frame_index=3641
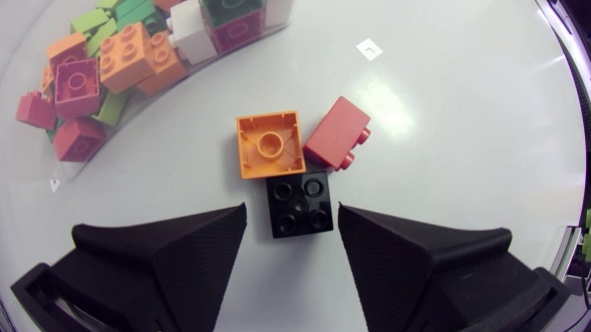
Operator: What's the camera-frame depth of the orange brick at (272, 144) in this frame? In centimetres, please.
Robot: 12cm
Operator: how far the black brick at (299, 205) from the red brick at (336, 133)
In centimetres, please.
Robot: 4cm
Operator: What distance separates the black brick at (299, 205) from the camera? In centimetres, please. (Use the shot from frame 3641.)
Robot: 11cm
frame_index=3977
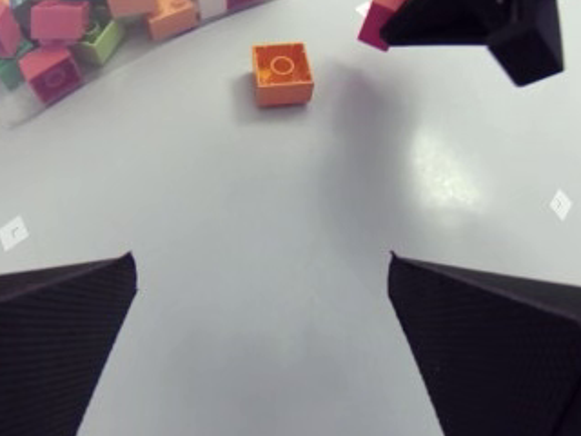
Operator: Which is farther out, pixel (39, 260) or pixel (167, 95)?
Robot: pixel (167, 95)
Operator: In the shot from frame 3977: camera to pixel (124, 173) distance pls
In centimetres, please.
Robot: 22cm
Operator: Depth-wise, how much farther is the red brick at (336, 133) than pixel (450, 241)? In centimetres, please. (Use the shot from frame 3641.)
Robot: 6cm
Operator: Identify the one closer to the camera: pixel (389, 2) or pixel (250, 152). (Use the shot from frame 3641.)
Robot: pixel (250, 152)
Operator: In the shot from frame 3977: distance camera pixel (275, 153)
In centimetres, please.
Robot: 23cm
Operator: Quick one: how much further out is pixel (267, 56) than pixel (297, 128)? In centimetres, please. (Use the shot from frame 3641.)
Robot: 3cm
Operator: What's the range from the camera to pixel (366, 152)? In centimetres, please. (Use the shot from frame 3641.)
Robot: 14cm
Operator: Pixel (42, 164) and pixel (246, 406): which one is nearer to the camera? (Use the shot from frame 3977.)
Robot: pixel (246, 406)
